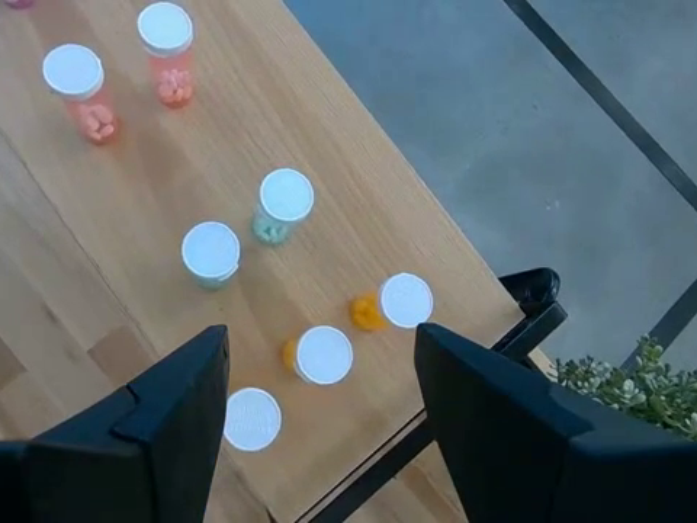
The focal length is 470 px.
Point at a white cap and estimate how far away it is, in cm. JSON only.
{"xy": [254, 414], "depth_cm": 20.5}
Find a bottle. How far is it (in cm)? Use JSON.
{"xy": [74, 73], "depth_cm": 22.0}
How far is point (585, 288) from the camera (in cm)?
146.5
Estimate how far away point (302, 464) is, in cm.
26.4
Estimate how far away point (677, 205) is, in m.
1.59
